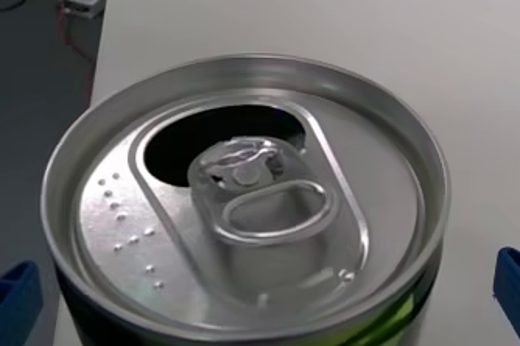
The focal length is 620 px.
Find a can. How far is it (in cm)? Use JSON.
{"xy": [251, 293], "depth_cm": 6.8}
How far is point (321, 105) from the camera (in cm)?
9.6
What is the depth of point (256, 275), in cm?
7.0
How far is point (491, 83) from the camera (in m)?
0.27
